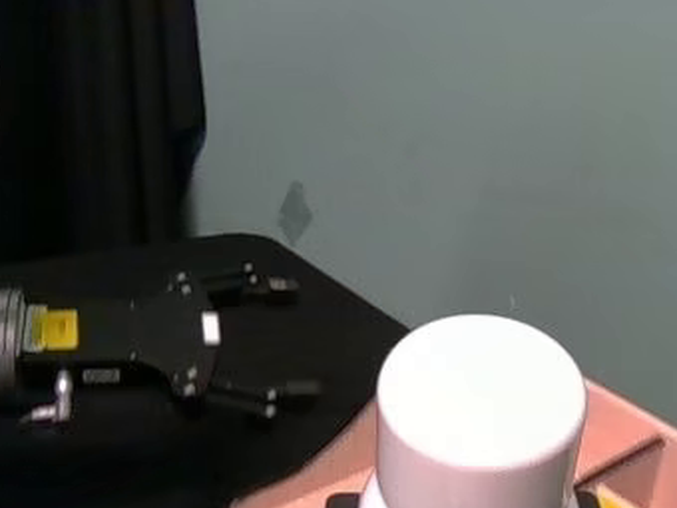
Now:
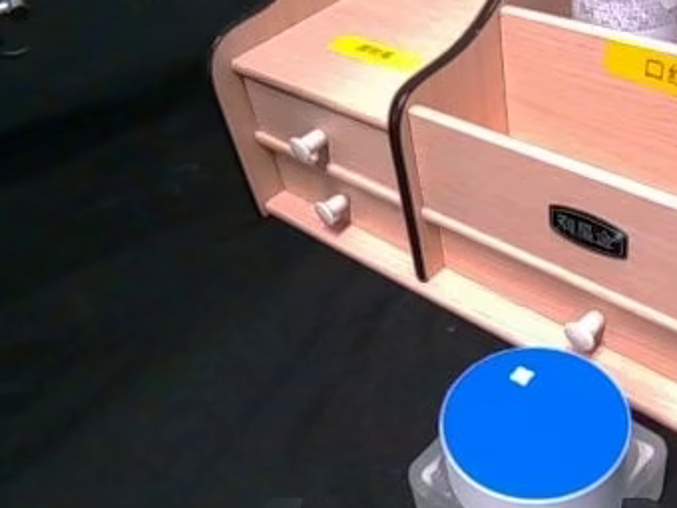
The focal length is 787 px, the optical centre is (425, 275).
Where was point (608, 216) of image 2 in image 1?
out of view
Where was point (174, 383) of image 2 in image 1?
out of view
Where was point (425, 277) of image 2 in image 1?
out of view
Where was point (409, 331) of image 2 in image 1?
out of view
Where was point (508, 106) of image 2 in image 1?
out of view
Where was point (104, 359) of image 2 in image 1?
out of view
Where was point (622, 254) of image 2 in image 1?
out of view
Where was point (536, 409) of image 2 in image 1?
out of view
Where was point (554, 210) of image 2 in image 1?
out of view
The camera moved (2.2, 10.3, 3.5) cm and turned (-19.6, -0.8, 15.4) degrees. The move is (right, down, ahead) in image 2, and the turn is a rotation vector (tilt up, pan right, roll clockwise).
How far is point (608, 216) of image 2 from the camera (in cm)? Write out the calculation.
Same point in image 1: out of view, so can't triangulate
Depth by eye ≈ 24.5 cm
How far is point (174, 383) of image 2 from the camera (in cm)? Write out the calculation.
Same point in image 1: out of view, so can't triangulate
Depth by eye ≈ 32.5 cm
